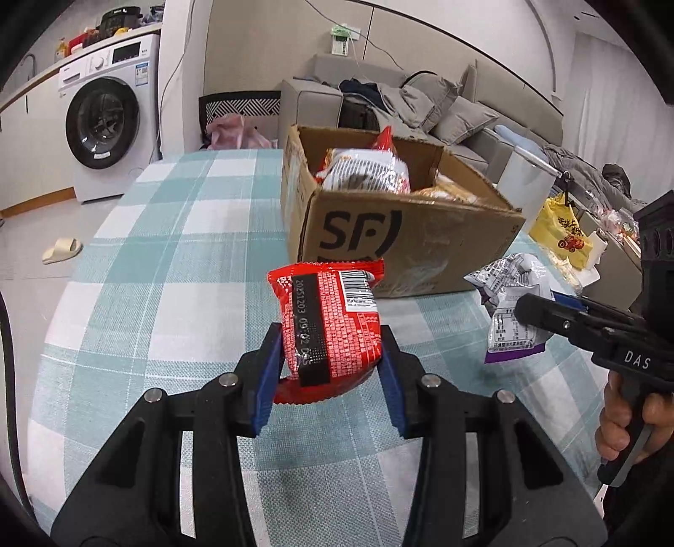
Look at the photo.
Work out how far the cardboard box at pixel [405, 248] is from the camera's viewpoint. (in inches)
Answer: 8.9
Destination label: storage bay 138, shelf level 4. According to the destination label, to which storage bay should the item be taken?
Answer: The item should be taken to storage bay 138.
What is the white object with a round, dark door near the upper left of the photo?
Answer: A washing machine.
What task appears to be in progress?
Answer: Handling packaged items with two grippers.
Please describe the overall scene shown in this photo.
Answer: The photo shows a home interior with a table covered by a blue-green and white checked cloth, on which an open cardboard box holds several packets. A black gripper in the foreground holds a red packet, while a hand at the right operates a second gripper holding a silvery packet. A washing machine, a sofa with cushions and clothing, and other household items are visible in the background.
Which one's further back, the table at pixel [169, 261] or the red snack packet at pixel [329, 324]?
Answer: table
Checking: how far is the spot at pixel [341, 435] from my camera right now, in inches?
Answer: 6.6
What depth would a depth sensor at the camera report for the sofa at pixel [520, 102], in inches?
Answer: 84.1
